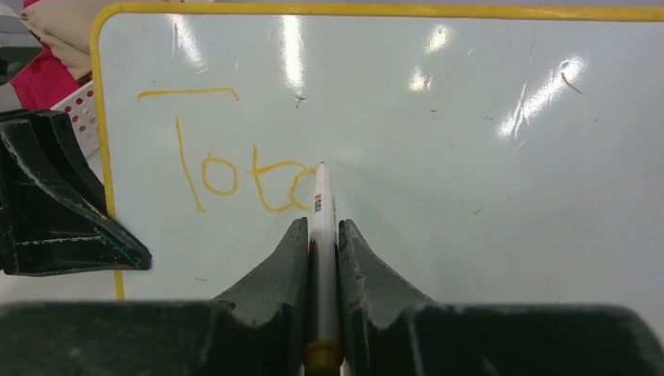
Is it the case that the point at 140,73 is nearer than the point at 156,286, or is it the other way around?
the point at 140,73

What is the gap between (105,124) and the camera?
0.259 m

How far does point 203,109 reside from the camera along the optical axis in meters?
0.241

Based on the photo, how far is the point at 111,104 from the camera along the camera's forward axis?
0.254 m

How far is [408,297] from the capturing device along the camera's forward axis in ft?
0.262

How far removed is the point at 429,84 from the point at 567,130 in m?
0.069

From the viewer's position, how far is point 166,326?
3.3cm

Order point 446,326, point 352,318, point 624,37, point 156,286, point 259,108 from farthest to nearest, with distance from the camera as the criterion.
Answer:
point 156,286, point 259,108, point 624,37, point 352,318, point 446,326

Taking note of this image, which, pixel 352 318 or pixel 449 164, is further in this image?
pixel 449 164

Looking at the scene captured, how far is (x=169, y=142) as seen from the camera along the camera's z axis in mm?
251

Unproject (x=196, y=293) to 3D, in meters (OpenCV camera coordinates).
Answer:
(-0.091, 0.071, 0.277)

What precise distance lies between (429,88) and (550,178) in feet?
0.245

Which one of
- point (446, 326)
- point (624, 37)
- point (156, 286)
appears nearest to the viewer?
point (446, 326)

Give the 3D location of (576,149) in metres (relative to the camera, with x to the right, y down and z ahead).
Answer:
(0.117, -0.018, 0.197)

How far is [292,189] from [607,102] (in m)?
0.164

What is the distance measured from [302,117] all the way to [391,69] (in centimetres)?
5.5

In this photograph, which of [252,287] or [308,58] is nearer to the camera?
[252,287]

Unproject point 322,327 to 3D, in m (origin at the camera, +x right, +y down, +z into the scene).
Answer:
(-0.002, 0.032, 0.093)

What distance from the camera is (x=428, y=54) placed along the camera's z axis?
0.664 ft

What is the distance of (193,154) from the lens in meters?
0.250

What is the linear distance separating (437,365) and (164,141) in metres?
0.250

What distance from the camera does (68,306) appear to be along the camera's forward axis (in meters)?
0.034

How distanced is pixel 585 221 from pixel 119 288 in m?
0.297
